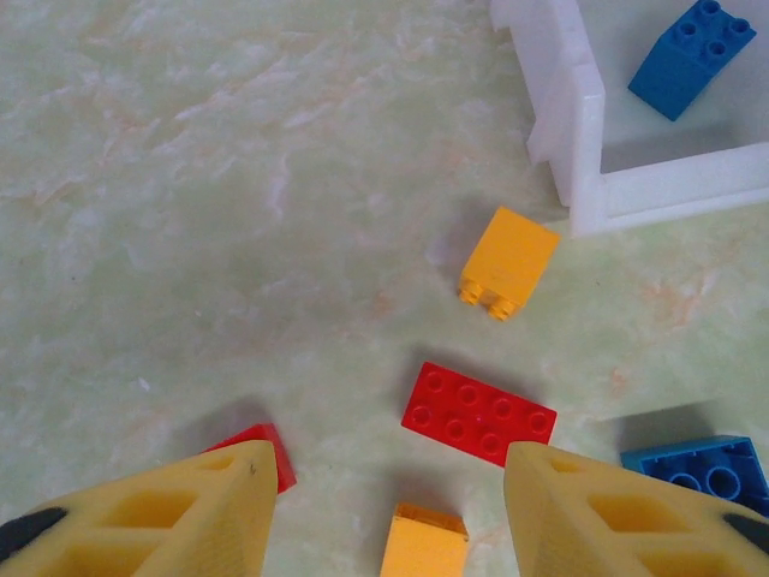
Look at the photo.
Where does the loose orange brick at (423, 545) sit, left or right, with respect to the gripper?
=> Right
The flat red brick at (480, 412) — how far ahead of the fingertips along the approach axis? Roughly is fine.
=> 9 cm
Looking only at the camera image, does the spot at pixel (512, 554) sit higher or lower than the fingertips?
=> Lower
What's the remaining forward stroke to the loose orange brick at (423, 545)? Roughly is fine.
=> 5 cm
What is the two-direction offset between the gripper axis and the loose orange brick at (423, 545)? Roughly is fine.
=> 1 cm right, 11 cm down
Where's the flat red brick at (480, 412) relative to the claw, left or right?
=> Right
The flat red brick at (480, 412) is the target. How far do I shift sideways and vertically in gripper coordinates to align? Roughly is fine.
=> 4 cm right, 8 cm down
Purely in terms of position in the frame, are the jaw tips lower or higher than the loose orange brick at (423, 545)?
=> Higher
